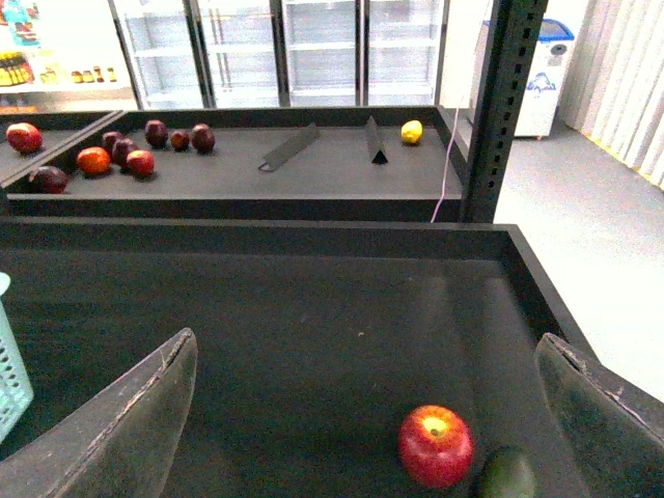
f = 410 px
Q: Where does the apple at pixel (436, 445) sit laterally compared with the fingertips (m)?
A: right 0.100
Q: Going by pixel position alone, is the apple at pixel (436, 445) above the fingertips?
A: no
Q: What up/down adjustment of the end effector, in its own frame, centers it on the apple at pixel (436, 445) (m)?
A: down 0.320
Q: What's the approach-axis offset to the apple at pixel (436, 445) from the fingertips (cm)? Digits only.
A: 19.7
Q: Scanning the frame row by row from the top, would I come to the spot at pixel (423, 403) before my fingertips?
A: no
